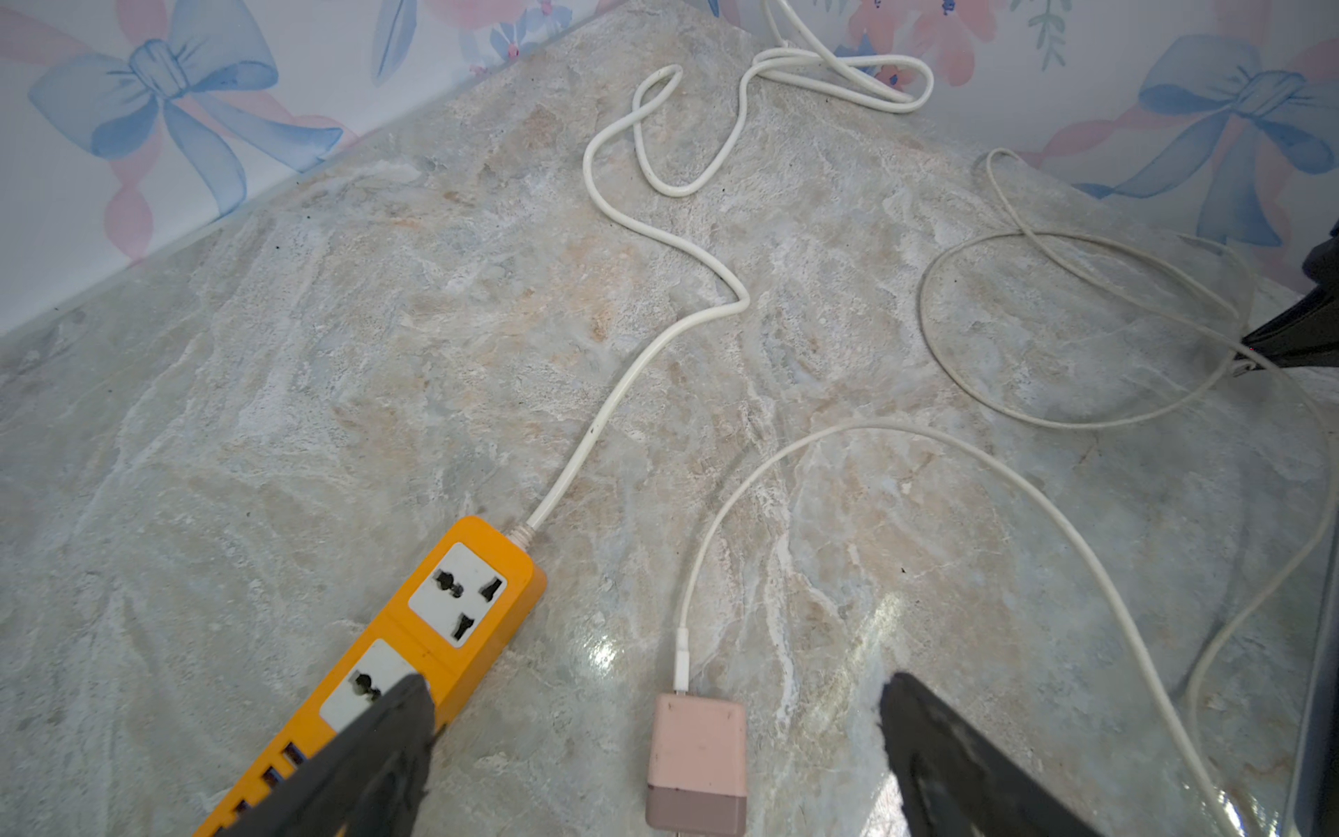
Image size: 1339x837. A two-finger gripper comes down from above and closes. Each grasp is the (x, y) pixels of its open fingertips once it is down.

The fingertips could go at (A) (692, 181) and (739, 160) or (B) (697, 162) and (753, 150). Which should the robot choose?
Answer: B

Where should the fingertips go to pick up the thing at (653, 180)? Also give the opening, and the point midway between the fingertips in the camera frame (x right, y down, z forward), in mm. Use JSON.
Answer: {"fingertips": [[697, 155], [734, 188]], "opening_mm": 50, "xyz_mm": [48, -205, 402]}

